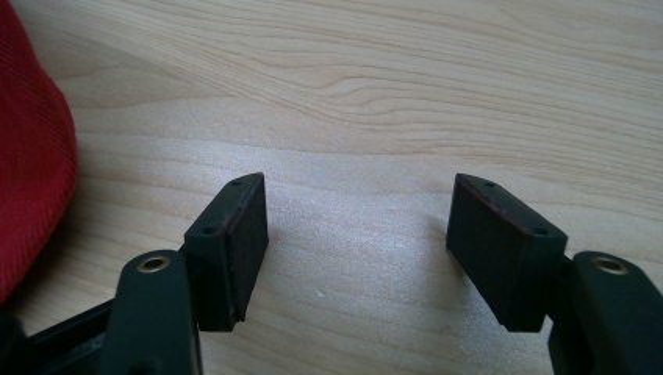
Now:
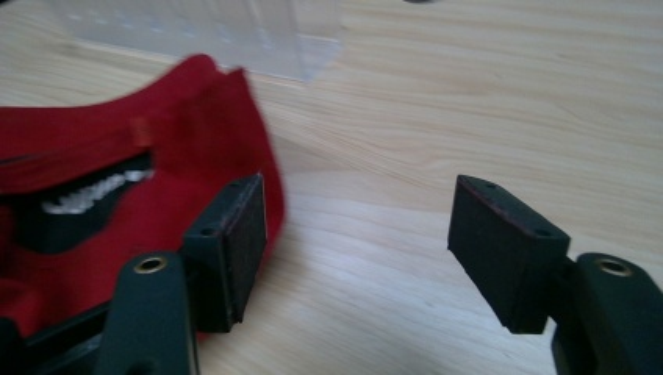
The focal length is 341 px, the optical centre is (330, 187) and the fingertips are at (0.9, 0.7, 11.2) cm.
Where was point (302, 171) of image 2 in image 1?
[150, 100]
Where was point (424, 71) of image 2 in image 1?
out of view
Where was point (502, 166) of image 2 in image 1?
[430, 87]
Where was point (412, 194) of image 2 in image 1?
[309, 130]
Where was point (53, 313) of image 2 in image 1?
out of view
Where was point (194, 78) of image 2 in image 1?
out of view
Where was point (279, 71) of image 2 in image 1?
out of view
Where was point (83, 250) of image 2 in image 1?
out of view
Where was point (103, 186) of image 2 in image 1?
out of view
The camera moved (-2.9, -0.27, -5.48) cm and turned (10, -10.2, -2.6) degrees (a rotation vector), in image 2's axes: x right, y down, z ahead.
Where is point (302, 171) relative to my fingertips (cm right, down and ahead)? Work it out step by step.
Match in image 1: (150, 100)
Lens distortion: small
Without the rotation = (150, 100) rotated by (-10, 10.2, 2.6) degrees = (228, 159)
Shift in x = 228 − 302 = -74 px
Pixels from centre = 228 − 330 = -102 px
Depth = (focal length × move right − pixels from centre × move ahead) / shift = (341 × (-2.9) − (-102) × (-5.48)) / (-74) = (-988.9 − 558.96) / (-74) = -1547.86 / (-74) = 20.9 cm
Right of the camera = (x − centre x) × depth / focal length = (302 − 330) × 20.9 / 341 = -1.7 cm
Down from the camera = (y − centre y) × depth / focal length = (171 − 187) × 20.9 / 341 = -1.0 cm
From the fingertips = (right, down, depth) − fingertips = (-1.7, -1.0, 20.9) − (0.9, 0.7, 11.2) = (-2.6, -1.7, 9.7) cm
Between the fingers? no
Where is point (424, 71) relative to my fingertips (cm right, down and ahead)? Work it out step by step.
Match in image 1: out of view, so can't triangulate
Depth by eye ≈ 25.6 cm
Right of the camera = (x − centre x) × depth / focal length = (424 − 330) × 25.6 / 341 = 7.1 cm
Down from the camera = (y − centre y) × depth / focal length = (71 − 187) × 25.6 / 341 = -8.7 cm
From the fingertips = (right, down, depth) − fingertips = (7.1, -8.7, 25.6) − (0.9, 0.7, 11.2) = (6.2, -9.4, 14.4) cm
Between the fingers? no
